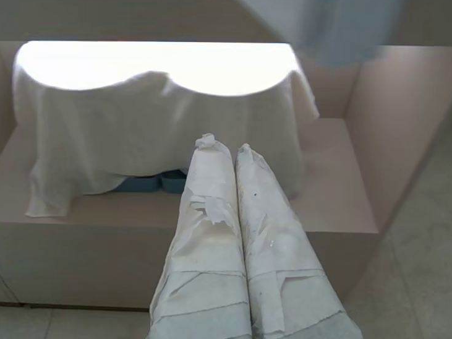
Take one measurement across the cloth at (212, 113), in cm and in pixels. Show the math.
Physical size: about 52.1 cm
Edge pixels: (33, 130), (313, 105)
Apparent size = sqrt((313 - 33)^2 + (130 - 105)^2) = 281 px
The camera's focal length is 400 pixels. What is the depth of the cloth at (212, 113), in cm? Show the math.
Depth = focal length * physical size / apparent size = 400 * 52.1 / 281 = 74.2 cm
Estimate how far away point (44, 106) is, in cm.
69.8
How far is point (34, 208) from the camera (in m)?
0.80
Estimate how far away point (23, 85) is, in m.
0.73
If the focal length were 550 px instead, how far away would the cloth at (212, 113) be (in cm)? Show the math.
Depth = focal length * physical size / apparent size = 550 * 52.1 / 281 = 102.0 cm
